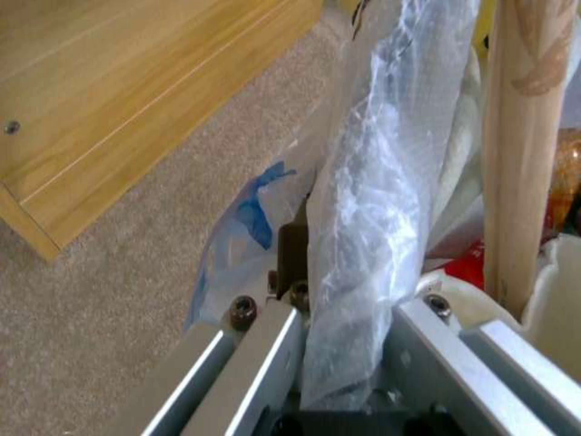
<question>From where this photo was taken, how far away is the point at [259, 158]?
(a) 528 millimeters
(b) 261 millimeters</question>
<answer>(a)</answer>
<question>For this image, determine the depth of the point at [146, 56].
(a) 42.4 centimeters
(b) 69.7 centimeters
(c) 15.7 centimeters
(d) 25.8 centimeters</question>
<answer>(a)</answer>
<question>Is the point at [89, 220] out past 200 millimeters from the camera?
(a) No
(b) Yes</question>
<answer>(b)</answer>
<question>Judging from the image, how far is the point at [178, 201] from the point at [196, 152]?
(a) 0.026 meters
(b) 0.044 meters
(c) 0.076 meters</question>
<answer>(c)</answer>
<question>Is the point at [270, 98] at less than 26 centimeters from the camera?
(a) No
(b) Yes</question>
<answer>(a)</answer>
